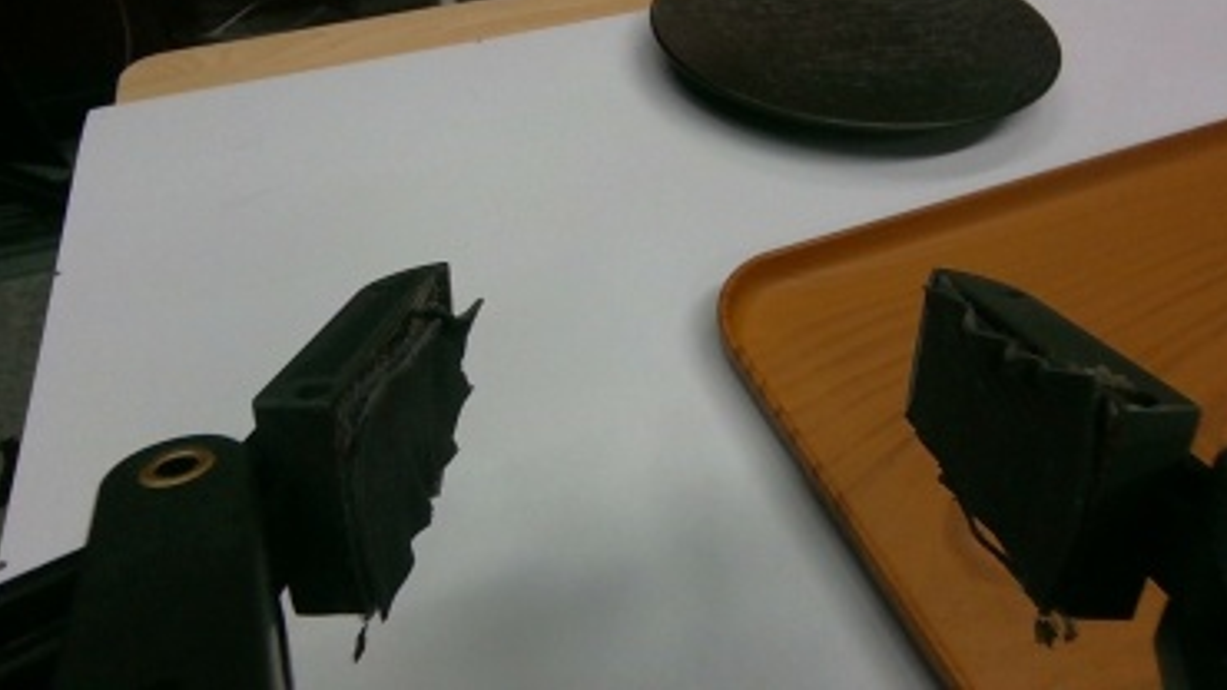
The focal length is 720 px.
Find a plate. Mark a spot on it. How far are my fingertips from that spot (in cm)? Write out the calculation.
Where the fingertips would meet: at (681, 340), depth ≈ 11.4 cm
Plate: at (840, 34), depth ≈ 39.6 cm
Forward = object depth − fingertip depth = 39.6 − 11.4 = 28.2 cm
Right of the fingertips ≈ 11.2 cm
Down from the fingertips ≈ -15.0 cm
Distance = √(forward² + right² + down²) = √(28.2² + 11.2² + (-15.0)²) = 33.8 cm
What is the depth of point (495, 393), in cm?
24.0
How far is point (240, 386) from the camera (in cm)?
24.1
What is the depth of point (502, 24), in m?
0.465
